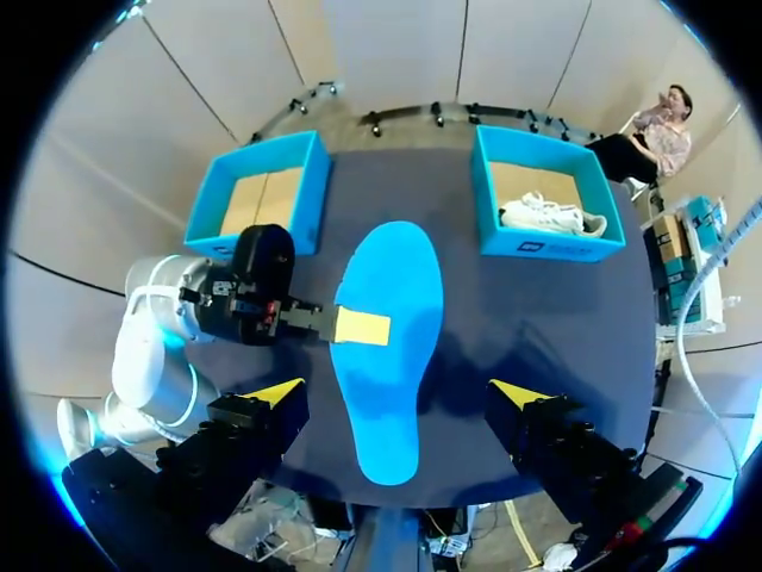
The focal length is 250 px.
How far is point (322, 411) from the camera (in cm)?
52.5
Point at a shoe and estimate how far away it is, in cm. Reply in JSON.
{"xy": [532, 213], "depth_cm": 50.3}
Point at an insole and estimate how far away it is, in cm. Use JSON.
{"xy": [393, 277], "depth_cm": 20.3}
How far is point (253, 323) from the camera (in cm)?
17.6
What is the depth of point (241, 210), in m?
0.65
